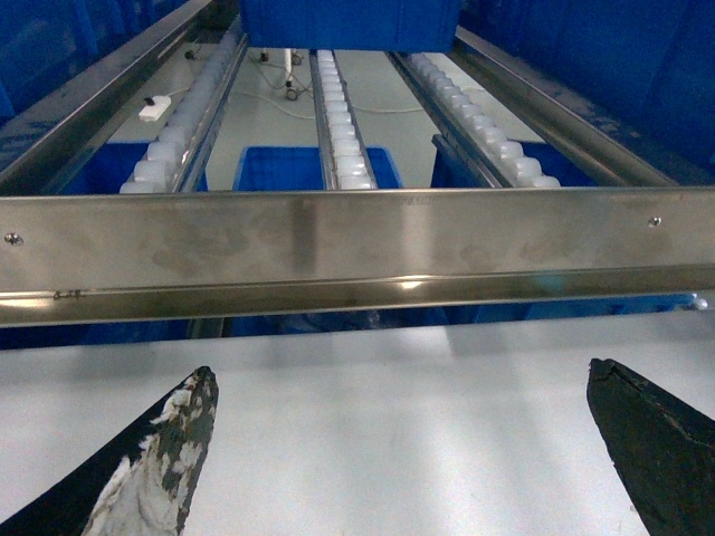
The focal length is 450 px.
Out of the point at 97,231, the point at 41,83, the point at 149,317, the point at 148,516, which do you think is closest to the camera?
the point at 148,516

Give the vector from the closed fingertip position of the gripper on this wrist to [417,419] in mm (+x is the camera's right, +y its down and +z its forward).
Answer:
(31, 88, 255)

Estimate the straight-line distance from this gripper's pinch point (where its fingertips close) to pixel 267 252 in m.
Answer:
0.196

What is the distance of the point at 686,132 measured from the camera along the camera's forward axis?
378 millimetres

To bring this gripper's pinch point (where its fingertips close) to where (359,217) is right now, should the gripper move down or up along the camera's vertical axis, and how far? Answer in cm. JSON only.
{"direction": "up", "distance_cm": 6.0}

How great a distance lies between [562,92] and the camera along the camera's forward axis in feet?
1.601

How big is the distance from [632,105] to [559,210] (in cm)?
23.7

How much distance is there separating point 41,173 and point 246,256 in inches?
6.07

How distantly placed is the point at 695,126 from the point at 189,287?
1.357 ft

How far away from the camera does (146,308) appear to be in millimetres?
297

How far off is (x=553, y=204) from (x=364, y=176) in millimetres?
136

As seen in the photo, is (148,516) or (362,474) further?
(362,474)

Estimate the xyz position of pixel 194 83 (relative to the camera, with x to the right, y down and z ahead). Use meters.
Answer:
(-0.196, -0.224, 0.512)

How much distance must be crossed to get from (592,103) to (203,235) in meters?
0.418

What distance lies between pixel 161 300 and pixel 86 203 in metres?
0.080

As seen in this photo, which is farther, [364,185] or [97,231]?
[364,185]

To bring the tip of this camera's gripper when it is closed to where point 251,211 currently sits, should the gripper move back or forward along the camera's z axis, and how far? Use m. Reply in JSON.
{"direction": "forward", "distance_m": 0.158}

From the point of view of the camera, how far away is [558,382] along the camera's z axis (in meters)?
0.390

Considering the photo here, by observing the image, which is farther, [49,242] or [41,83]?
[41,83]

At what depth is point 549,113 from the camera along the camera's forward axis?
1.537 ft

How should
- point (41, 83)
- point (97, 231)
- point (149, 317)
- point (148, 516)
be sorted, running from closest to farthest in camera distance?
1. point (148, 516)
2. point (97, 231)
3. point (149, 317)
4. point (41, 83)

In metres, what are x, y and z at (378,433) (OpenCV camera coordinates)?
(0.008, 0.118, 0.344)

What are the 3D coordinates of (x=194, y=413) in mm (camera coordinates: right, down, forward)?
(-33, 26, 87)

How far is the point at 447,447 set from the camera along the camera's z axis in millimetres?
342

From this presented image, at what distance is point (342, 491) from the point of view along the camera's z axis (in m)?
0.313

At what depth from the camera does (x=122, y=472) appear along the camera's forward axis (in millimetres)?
68

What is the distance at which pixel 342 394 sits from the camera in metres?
0.364
